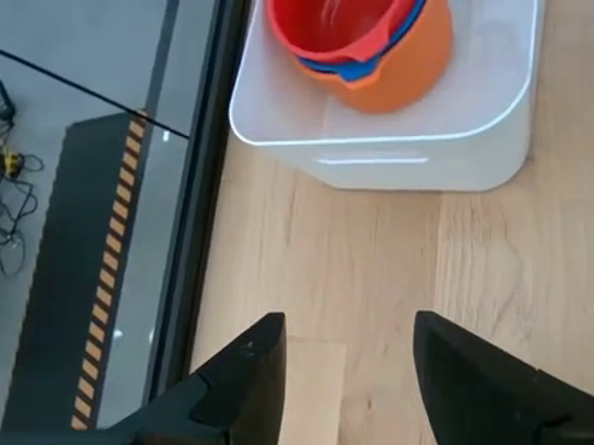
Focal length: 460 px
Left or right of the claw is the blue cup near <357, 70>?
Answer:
right
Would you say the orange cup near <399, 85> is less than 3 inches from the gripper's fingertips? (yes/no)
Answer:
no
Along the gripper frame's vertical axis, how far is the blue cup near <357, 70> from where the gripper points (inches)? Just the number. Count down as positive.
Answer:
-2.6
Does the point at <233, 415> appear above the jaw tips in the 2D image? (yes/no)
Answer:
no
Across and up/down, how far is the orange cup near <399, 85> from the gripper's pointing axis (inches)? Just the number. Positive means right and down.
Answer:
(1.4, -2.3)
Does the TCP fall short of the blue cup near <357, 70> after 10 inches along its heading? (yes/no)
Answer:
no
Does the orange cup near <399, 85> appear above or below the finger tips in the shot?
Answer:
above
